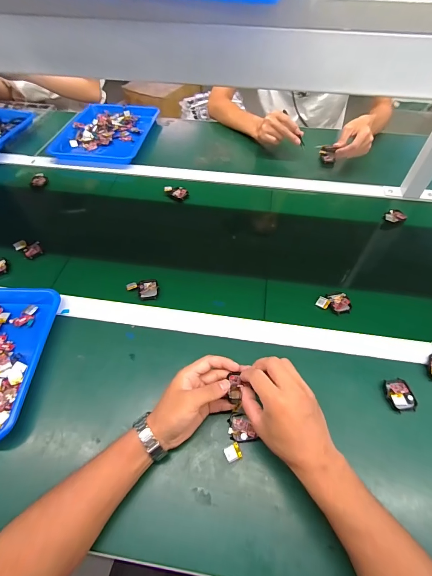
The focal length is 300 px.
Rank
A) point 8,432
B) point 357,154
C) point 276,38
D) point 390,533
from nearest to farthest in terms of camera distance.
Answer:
point 276,38, point 390,533, point 8,432, point 357,154

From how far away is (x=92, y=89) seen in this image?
3.350 feet

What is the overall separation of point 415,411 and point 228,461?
0.279 meters

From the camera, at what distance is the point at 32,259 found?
0.598m

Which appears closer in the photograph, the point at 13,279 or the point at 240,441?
the point at 240,441

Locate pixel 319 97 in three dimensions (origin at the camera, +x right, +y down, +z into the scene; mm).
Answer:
(314, -581, 906)

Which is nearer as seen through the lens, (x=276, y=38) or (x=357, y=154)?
(x=276, y=38)

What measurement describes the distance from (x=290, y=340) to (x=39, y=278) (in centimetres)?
48.9

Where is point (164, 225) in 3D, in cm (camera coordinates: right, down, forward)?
(-22.4, -26.8, 128.4)

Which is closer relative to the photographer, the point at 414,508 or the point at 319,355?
the point at 414,508

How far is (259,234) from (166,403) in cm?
101.7

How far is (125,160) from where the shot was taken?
798 millimetres

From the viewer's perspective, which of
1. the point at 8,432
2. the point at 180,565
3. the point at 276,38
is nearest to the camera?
the point at 276,38

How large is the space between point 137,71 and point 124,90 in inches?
87.96

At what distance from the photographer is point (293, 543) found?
354mm

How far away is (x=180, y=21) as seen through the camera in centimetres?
21.9

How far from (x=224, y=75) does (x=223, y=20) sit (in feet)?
0.116

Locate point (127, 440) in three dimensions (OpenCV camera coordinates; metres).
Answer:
(-0.107, 0.184, 0.360)

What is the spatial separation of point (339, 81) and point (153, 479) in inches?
18.57

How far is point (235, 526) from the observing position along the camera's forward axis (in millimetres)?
359

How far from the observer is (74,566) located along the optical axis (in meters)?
0.319

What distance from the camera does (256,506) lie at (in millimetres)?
370

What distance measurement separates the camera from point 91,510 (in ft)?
1.071
